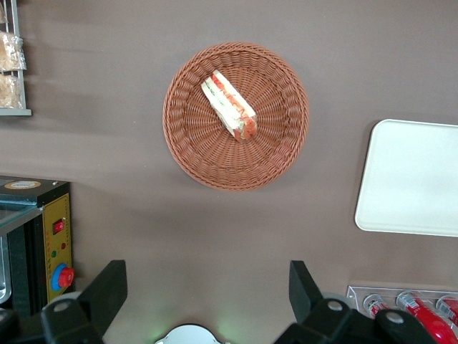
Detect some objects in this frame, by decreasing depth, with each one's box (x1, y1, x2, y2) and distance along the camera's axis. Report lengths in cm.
- clear plastic tray: [346, 286, 458, 336]; 70.4 cm
- red soda can: [363, 294, 389, 319]; 69.0 cm
- red soda can: [396, 291, 458, 344]; 68.3 cm
- white rectangular tray: [355, 120, 458, 236]; 65.1 cm
- round wicker basket: [163, 42, 308, 191]; 60.4 cm
- black yellow electric machine: [0, 176, 74, 317]; 53.5 cm
- packaged bread: [201, 70, 258, 142]; 48.9 cm

